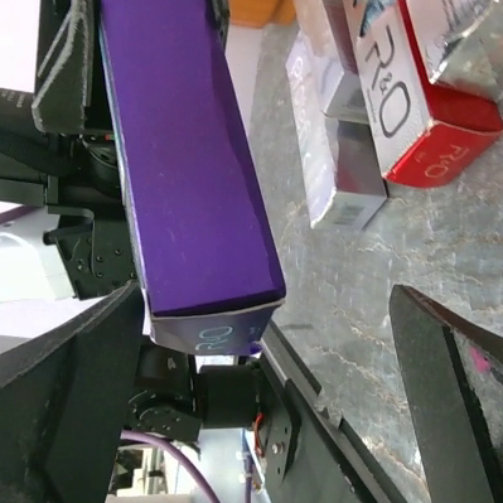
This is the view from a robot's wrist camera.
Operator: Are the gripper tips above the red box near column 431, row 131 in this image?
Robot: No.
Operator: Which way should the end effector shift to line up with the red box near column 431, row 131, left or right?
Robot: Right.
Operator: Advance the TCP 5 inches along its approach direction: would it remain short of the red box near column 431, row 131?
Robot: No.
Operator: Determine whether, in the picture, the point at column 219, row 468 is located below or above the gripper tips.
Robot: Below.
